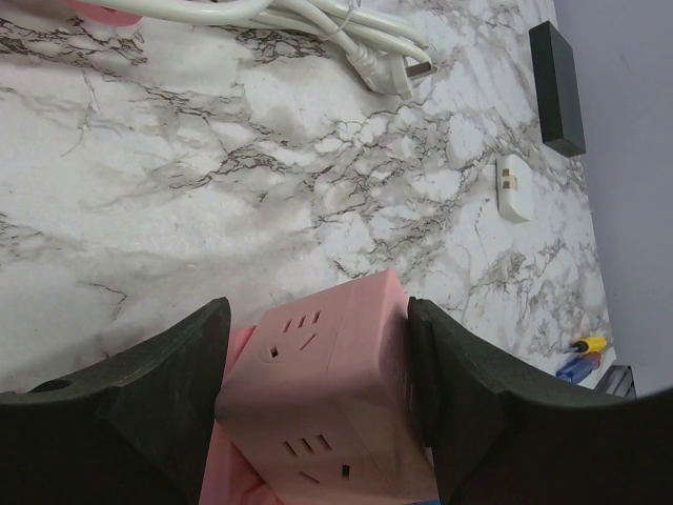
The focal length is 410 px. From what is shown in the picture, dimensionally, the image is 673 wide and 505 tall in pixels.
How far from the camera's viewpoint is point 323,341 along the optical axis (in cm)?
13.0

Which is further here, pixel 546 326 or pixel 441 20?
pixel 546 326

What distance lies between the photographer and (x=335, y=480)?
0.133 metres

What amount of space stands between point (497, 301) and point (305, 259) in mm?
235

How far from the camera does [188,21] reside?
0.476ft

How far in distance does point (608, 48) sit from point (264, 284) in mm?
705

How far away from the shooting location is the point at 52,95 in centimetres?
15.3

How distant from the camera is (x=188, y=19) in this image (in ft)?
0.474

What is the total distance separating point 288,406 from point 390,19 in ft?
0.756

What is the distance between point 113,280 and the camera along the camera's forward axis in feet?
0.528

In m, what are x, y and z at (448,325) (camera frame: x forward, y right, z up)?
(0.114, 0.030, -0.019)

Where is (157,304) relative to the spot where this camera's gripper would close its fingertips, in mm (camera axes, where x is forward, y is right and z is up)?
(23, -70, -1)

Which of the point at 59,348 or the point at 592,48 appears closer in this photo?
the point at 59,348

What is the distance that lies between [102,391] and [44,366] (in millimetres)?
100

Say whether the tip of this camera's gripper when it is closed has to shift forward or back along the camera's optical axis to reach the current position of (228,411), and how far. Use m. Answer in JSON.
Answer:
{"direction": "back", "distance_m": 0.023}

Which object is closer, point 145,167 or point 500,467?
point 500,467

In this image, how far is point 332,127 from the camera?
0.259m

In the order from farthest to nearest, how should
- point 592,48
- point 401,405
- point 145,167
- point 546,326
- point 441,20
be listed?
point 592,48, point 546,326, point 441,20, point 145,167, point 401,405

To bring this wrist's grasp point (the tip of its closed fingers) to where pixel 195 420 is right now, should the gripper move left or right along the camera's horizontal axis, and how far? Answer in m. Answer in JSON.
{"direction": "left", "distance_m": 0.031}

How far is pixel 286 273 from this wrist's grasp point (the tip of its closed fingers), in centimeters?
7.6

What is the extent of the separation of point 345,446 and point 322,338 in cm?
3.3

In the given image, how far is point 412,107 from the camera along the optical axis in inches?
12.82

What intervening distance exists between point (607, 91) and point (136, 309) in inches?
29.31

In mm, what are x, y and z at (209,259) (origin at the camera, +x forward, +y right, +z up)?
(191, -60, -1)

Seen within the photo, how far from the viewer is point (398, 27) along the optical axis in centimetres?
25.0

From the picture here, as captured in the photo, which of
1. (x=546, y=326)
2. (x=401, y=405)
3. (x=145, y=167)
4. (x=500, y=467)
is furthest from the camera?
(x=546, y=326)

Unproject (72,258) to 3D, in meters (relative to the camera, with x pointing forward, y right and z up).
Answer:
(0.152, -0.100, 0.000)
